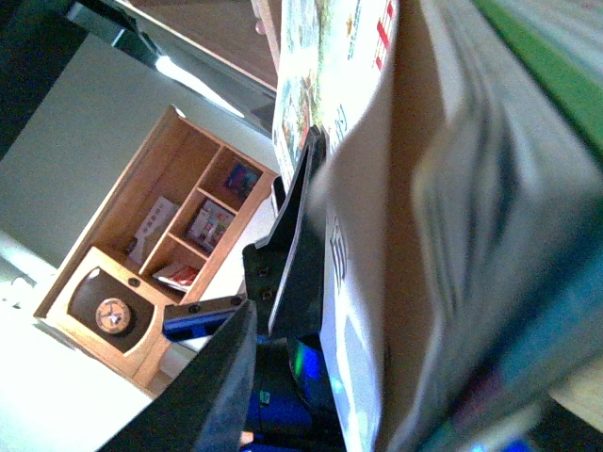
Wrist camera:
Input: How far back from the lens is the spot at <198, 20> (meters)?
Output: Maybe 0.644 meters.
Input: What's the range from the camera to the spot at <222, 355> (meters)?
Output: Around 0.077 meters.
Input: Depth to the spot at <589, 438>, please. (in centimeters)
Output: The camera is 6.2 centimeters from the spot at <589, 438>.
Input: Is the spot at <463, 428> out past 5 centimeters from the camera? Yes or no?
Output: yes
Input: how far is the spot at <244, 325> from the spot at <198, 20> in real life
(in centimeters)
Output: roughly 69.8 centimeters
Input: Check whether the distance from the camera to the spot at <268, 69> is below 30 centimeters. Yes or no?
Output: no
